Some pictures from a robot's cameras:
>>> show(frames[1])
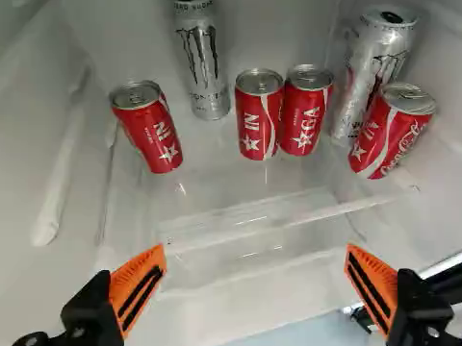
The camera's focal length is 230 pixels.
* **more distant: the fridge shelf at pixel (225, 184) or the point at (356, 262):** fridge shelf at pixel (225, 184)
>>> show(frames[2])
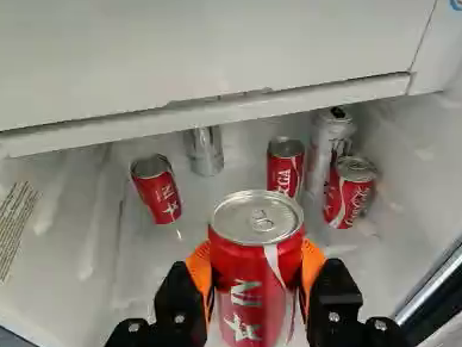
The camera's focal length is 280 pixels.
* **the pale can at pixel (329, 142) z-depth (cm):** 39.7
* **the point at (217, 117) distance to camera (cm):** 24.4
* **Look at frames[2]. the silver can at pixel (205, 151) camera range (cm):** 50.9
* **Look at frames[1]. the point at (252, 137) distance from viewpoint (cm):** 29.8
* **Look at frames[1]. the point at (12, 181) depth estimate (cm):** 18.2
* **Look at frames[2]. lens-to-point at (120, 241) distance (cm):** 45.4
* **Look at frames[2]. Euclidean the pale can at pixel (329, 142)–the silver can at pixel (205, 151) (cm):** 21.4
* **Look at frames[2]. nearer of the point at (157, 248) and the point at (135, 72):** point at (135, 72)
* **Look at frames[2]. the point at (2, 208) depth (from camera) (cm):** 22.9
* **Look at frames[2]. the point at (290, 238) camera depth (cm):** 12.4
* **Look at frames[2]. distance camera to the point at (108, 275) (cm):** 38.8
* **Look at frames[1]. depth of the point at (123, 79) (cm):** 38.8
